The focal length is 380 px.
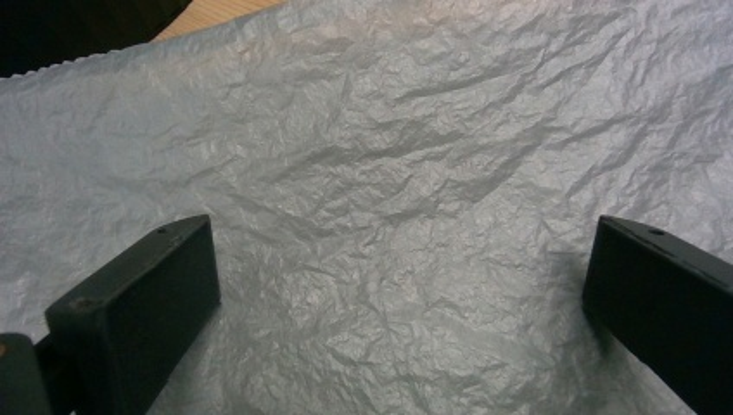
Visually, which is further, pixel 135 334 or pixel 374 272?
pixel 374 272

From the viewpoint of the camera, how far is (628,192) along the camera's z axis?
14.1 centimetres

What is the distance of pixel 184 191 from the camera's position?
0.146 meters

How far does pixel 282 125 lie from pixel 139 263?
0.098 metres

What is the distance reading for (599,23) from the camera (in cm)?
16.4

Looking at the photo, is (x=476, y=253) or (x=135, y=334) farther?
(x=476, y=253)

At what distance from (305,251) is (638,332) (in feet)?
0.324

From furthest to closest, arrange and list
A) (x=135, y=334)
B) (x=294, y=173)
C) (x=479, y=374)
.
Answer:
(x=294, y=173) > (x=479, y=374) > (x=135, y=334)

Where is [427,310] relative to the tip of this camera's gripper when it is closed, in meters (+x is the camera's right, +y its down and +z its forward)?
(0.012, 0.026, 0.014)

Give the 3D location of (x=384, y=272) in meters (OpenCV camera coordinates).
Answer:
(0.007, 0.023, 0.133)

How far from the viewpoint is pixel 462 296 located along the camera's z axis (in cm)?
12.9

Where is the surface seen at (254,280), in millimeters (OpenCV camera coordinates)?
(-39, 26, 133)

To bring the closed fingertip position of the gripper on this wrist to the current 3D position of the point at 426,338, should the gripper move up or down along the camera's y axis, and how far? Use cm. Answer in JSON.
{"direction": "down", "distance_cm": 3.4}

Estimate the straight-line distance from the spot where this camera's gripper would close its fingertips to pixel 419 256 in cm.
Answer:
2.7

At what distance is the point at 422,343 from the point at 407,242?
3.5 centimetres

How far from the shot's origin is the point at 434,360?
0.384 feet

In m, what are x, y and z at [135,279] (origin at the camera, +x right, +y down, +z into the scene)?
(-0.039, 0.012, 0.063)

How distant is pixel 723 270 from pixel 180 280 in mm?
105

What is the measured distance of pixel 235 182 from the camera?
144 millimetres

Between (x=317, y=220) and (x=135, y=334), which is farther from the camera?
(x=317, y=220)

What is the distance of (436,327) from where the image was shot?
124 millimetres

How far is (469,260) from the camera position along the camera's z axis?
0.444 feet

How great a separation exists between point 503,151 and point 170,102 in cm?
14.0

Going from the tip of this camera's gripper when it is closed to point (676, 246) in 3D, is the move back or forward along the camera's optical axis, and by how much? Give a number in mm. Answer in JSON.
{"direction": "back", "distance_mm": 34}

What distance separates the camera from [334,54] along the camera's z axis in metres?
0.164

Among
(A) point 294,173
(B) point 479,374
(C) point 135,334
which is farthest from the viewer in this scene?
(A) point 294,173

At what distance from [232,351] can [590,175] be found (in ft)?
0.463
